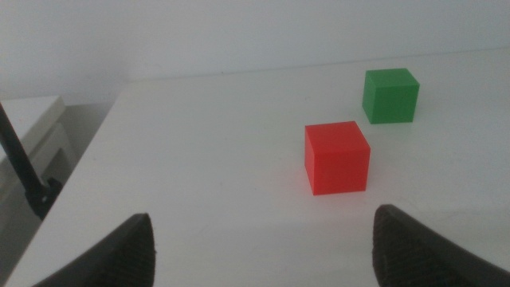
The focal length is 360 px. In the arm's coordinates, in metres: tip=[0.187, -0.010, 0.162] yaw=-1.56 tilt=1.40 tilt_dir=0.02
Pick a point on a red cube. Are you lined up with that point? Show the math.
Red cube: at (337, 156)
Where the gripper would land if lowered vertically: below the picture
Gap right in the picture ≈ 0.062 m
Gap up in the picture ≈ 0.175 m
Picture right, in the arm's axes = (cos(yaw), sin(yaw)) = (cos(-1.56), sin(-1.56)) = (0.011, -1.000)
Picture up, in the arm's axes = (-sin(yaw), cos(yaw)) = (1.000, 0.011)
Move = gap right · picture right + gap up · picture up = 0.062 · (0.011, -1.000) + 0.175 · (1.000, 0.011) = (0.176, -0.060) m
Goal = tip + move = (0.187, -0.010) + (0.176, -0.060) = (0.363, -0.070) m
Distance to move = √(0.176² + (-0.060)²) = 0.186 m
Lined up (within 0.02 m)? 0.186 ≥ 0.02, so no
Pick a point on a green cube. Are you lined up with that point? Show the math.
Green cube: at (391, 95)
Where the gripper would land if lowered vertically: below the picture
Gap right in the picture ≈ 0.153 m
Gap up in the picture ≈ 0.304 m
Picture right, in the arm's axes = (cos(yaw), sin(yaw)) = (cos(-1.56), sin(-1.56)) = (0.011, -1.000)
Picture up, in the arm's axes = (-sin(yaw), cos(yaw)) = (1.000, 0.011)
Move = gap right · picture right + gap up · picture up = 0.153 · (0.011, -1.000) + 0.304 · (1.000, 0.011) = (0.306, -0.150) m
Goal = tip + move = (0.187, -0.010) + (0.306, -0.150) = (0.493, -0.160) m
Distance to move = √(0.306² + (-0.150)²) = 0.341 m
Lined up (within 0.02 m)? 0.341 ≥ 0.02, so no
